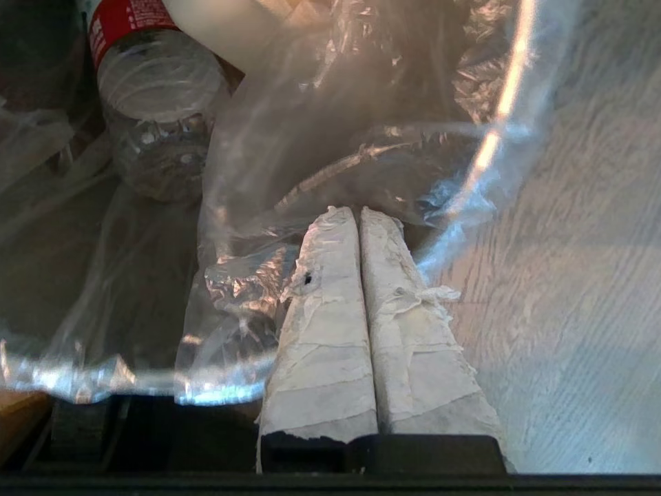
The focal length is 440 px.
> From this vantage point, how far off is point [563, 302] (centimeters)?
53.8 centimeters.
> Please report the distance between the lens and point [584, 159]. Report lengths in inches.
17.6 inches.
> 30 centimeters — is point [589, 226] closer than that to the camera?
No.
